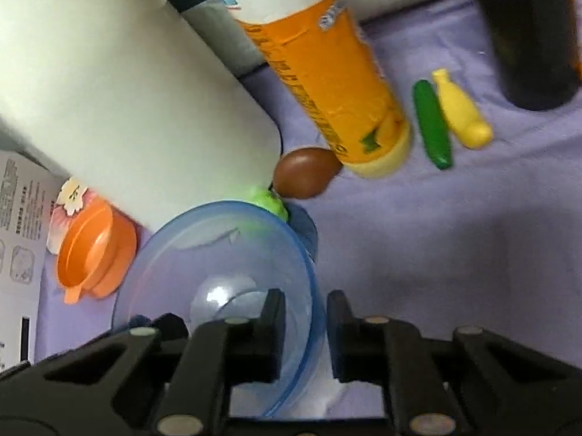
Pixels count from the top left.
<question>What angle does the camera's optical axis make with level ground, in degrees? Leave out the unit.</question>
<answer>49</answer>
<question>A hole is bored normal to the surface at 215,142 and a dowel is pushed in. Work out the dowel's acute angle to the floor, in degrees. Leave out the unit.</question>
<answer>4</answer>
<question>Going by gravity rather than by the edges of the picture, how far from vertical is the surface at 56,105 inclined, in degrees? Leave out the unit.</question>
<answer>3</answer>
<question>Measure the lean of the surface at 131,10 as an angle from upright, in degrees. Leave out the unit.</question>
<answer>3</answer>
